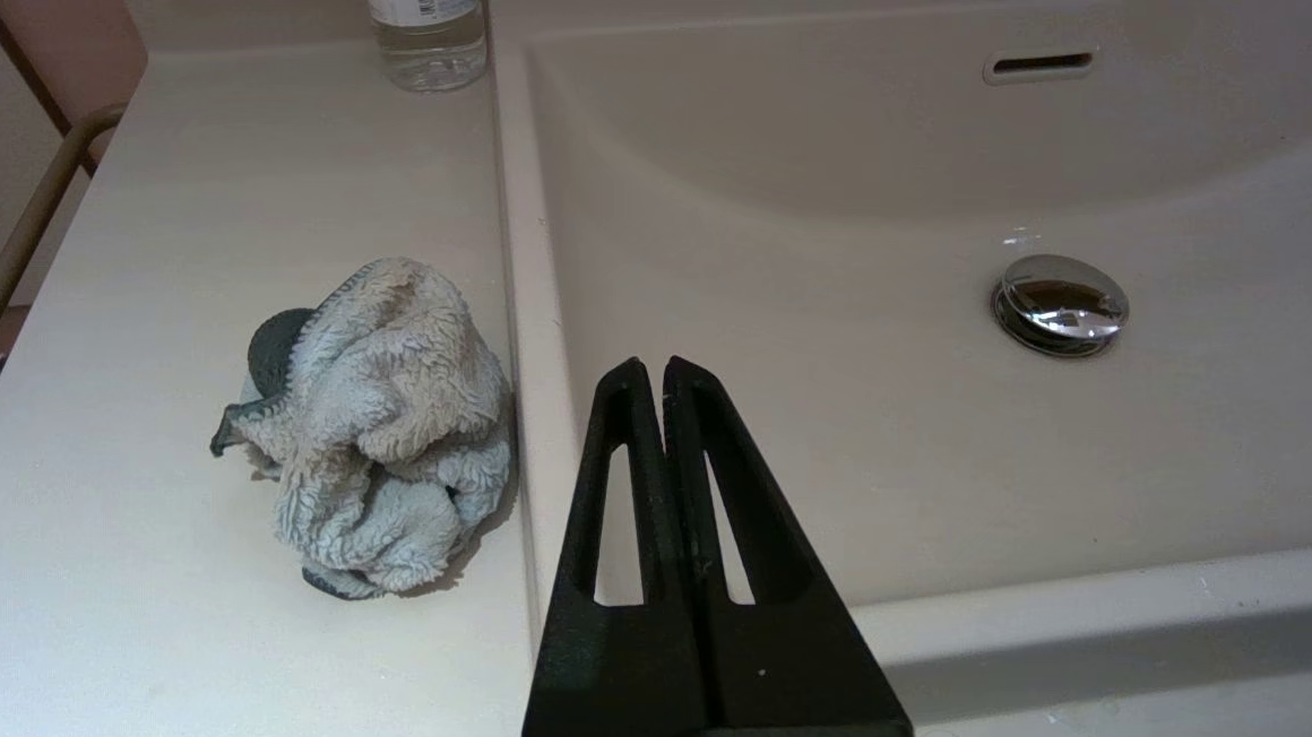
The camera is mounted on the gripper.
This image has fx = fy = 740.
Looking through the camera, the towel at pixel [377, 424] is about 212 mm away.
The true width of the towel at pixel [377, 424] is 80 mm.
